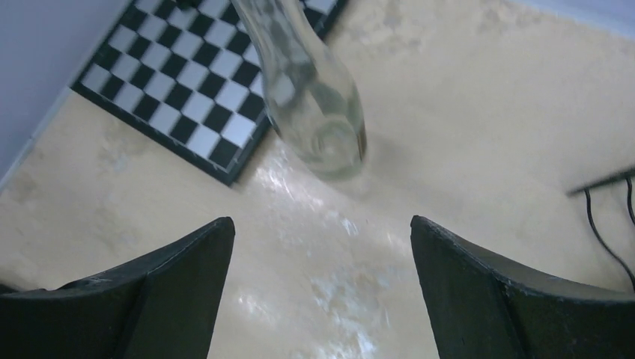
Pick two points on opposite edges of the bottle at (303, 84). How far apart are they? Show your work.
Real span ~ 6.7 cm
Endpoints: (264, 97), (348, 71)
Span in pixels = sqrt((348 - 264)**2 + (97 - 71)**2) = 88 px
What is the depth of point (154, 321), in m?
0.080
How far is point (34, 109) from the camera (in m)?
0.528
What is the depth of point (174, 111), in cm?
44.3
